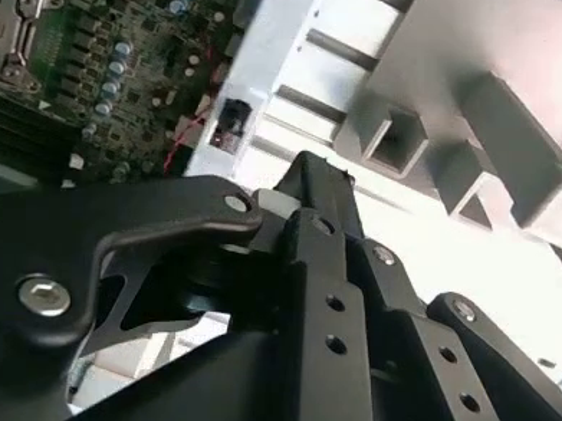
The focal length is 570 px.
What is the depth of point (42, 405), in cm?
7.3
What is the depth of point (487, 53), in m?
0.340
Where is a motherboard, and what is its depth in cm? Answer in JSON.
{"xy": [30, 19], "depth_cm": 32.4}
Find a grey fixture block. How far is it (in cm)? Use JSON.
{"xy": [558, 204], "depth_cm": 23.4}
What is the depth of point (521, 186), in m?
0.260
